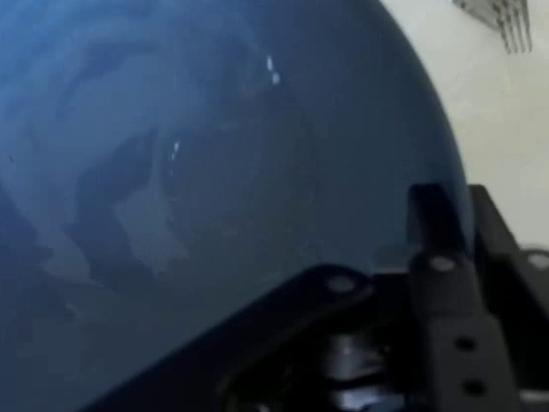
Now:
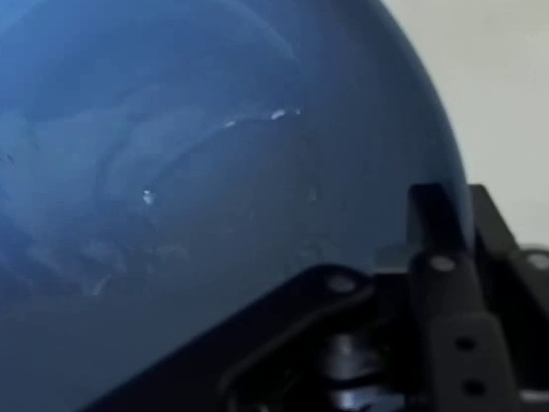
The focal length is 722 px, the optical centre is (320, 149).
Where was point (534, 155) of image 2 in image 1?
hidden
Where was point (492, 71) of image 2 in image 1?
hidden
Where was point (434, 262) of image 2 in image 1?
on the gripper
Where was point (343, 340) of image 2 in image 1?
on the gripper
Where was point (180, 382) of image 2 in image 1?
on the gripper
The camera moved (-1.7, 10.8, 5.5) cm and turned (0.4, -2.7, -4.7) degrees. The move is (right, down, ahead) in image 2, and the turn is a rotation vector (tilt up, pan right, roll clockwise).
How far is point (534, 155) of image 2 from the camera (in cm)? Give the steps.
In image 1: hidden, so can't triangulate
Estimated depth: about 32.5 cm
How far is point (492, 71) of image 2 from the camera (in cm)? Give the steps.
In image 1: hidden, so can't triangulate
Estimated depth: about 40.0 cm
